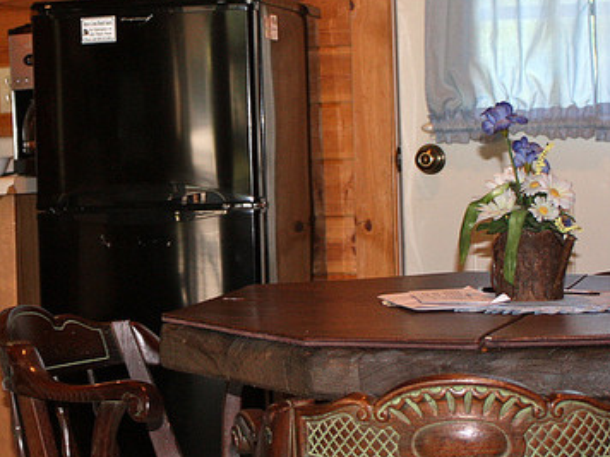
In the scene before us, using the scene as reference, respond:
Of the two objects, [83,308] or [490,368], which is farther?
[83,308]

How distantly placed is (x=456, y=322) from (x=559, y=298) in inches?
11.1

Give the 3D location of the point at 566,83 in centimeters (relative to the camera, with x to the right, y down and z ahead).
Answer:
(63, -35, 336)

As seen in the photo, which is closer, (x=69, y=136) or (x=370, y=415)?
(x=370, y=415)

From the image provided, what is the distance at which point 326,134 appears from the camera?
11.8 feet

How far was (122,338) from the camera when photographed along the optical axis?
2384mm

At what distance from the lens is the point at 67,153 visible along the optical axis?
317cm

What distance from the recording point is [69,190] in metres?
3.17

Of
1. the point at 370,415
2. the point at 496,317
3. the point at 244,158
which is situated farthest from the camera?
the point at 244,158

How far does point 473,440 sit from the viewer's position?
4.80 ft

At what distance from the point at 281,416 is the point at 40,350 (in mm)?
753

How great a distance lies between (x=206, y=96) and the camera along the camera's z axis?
311cm

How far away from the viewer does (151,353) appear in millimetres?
2394

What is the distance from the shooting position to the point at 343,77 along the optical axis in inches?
141

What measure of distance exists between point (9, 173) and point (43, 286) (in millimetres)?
578

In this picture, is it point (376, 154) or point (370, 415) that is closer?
point (370, 415)

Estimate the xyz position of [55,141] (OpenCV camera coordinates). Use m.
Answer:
(-0.58, -0.20, 3.17)

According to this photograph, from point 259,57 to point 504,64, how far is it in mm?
661

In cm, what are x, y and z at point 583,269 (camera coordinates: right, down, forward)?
(67, 10, 342)

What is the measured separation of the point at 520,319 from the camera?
1963 mm

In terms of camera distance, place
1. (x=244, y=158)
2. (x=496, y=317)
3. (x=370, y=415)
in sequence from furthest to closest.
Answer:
(x=244, y=158) > (x=496, y=317) > (x=370, y=415)

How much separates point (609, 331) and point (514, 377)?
0.14 m

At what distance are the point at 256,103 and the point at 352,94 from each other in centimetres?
51
